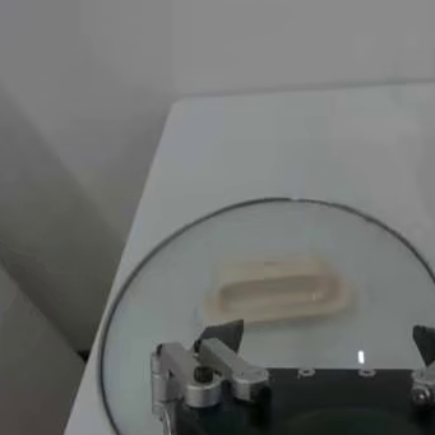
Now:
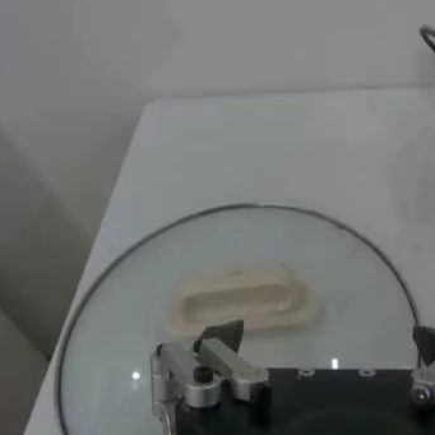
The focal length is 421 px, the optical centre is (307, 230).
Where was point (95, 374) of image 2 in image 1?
[135, 360]
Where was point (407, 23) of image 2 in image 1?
[431, 17]
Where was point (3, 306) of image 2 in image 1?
[36, 300]
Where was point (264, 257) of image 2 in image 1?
[295, 249]
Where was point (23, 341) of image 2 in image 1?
[56, 333]
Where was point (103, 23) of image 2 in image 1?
[135, 24]
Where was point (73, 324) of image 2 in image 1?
[113, 313]
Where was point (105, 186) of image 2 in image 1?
[134, 183]
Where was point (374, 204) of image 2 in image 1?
[402, 198]
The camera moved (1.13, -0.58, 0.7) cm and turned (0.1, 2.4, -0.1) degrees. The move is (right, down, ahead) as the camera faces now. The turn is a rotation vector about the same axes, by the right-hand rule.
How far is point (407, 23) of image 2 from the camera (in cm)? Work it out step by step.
Same point in image 1: (431, 17)
Lens distortion: small
Without the rotation = (431, 17) rotated by (-0.1, -2.4, 0.1) degrees = (412, 21)
Disparity in x = 412 - 407 = 5 px, too small to triangulate
Depth by eye: about 54.7 cm
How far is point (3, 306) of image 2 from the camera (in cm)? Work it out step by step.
Same point in image 1: (36, 300)
Lens distortion: small
Without the rotation = (36, 300) rotated by (-0.1, -2.4, 0.1) degrees = (10, 302)
Disparity in x = 10 - 3 = 7 px, too small to triangulate
Depth by eye: about 85.5 cm
